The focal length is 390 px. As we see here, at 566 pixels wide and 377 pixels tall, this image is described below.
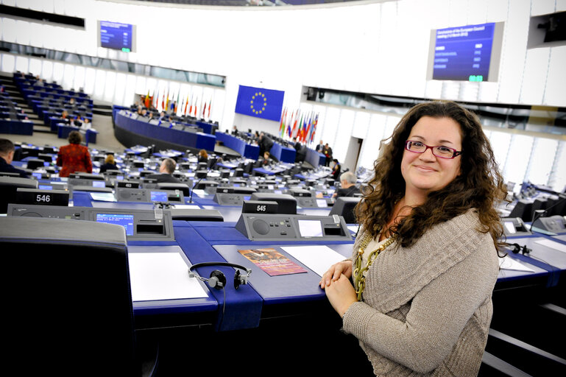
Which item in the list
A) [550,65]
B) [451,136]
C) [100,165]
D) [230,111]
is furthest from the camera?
[230,111]

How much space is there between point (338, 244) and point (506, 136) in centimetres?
1061

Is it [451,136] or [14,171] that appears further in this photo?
[14,171]

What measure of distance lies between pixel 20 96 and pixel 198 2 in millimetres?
9762

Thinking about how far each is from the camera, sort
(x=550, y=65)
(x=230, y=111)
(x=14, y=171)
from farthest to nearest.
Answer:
(x=230, y=111), (x=550, y=65), (x=14, y=171)

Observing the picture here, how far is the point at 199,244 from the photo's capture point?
5.41 feet

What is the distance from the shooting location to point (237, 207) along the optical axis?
11.5ft

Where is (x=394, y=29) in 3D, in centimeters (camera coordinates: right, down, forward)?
(368, -521, 1283)

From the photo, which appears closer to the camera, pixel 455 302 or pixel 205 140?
pixel 455 302

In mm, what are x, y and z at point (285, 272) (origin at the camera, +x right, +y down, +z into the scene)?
(8, 314, 1468)

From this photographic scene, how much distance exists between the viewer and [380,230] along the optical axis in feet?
4.10

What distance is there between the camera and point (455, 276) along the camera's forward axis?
0.94 m

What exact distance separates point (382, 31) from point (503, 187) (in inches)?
533

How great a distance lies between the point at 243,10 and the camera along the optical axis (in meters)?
18.4

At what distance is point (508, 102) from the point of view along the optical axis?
10.1 meters

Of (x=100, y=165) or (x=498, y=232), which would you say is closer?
(x=498, y=232)

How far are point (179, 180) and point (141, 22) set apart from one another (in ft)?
61.4

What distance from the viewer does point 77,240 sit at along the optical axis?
596mm

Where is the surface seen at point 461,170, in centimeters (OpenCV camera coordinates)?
(51, -5, 111)

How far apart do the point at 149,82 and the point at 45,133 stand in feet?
28.5

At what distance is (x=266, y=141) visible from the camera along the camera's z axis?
47.4ft

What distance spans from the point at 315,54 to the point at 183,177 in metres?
11.4

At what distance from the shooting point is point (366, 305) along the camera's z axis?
109 centimetres
